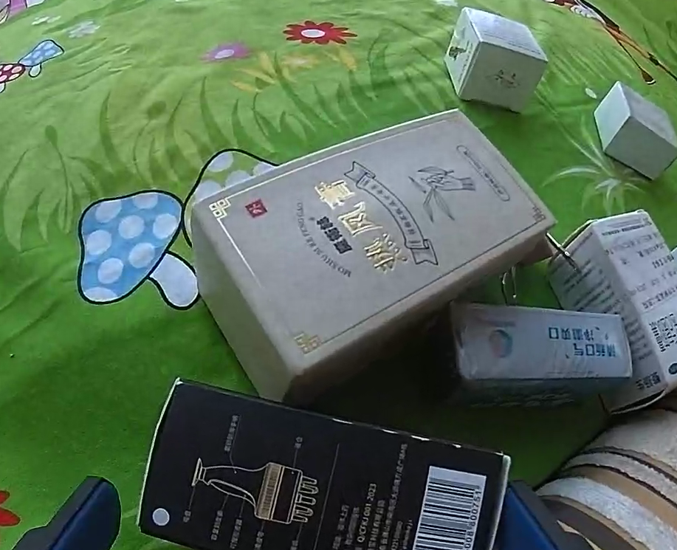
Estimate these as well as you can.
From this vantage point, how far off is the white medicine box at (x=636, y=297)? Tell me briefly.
The camera is 0.137 metres from the white medicine box at (x=636, y=297).
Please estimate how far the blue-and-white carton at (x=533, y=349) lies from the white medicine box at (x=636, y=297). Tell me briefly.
About 0.051 metres.
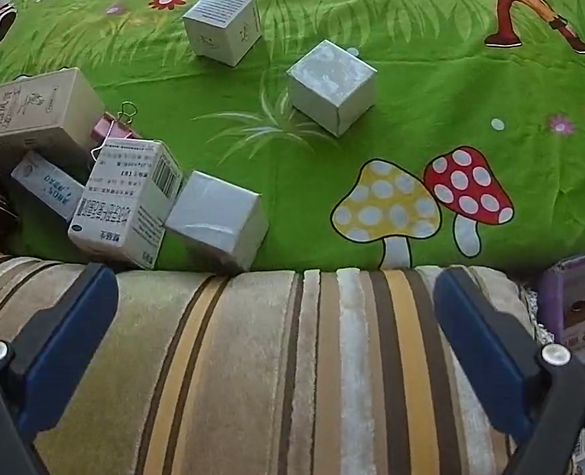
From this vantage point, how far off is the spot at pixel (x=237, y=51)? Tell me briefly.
The camera is 0.276 metres from the spot at pixel (x=237, y=51).
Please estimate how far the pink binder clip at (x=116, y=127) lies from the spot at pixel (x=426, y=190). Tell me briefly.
About 0.208 metres.
